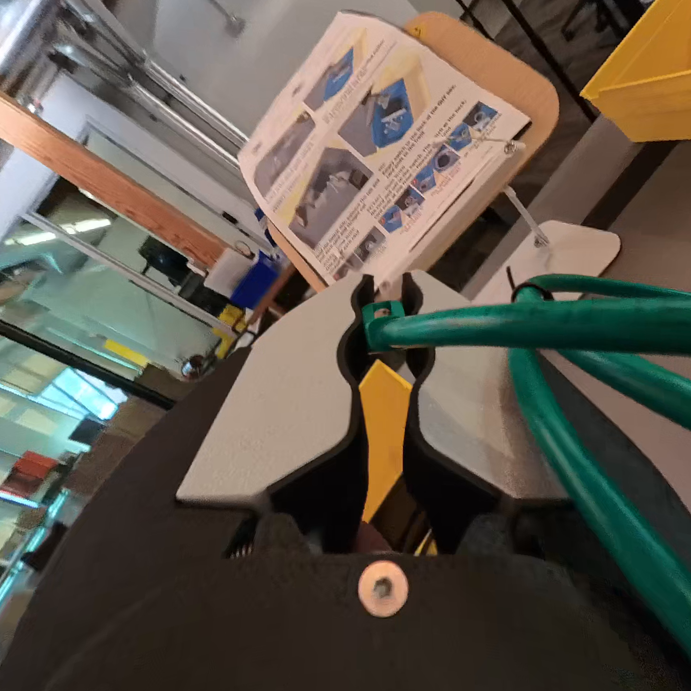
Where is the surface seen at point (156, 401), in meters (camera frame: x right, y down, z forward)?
(-0.749, 0.213, 1.746)

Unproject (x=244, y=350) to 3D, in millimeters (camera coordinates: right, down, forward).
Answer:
(-22, 0, 96)

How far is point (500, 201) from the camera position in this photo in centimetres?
215.1

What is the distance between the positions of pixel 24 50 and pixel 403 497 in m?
3.195

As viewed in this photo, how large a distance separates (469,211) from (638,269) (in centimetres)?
18.6

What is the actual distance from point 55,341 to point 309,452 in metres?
5.765

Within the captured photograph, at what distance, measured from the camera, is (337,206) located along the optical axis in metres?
0.490

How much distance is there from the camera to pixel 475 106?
400mm

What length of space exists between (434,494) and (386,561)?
0.021m

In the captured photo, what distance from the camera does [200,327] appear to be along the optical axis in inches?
201.64

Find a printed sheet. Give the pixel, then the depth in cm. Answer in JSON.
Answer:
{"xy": [374, 152], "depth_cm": 46.3}

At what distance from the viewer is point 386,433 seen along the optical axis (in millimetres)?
555

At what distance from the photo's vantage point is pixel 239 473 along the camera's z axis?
0.071 m

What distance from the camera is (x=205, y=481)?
0.070 metres

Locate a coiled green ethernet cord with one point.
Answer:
(633, 331)

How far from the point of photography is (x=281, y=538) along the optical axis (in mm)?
61
